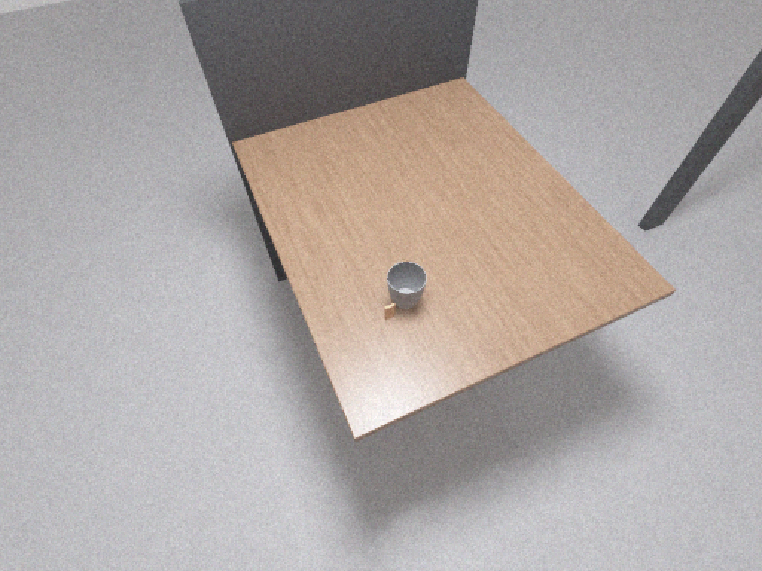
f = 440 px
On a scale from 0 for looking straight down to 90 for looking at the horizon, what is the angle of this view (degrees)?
34

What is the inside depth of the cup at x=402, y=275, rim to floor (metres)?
0.095

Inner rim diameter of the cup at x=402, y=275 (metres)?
0.090

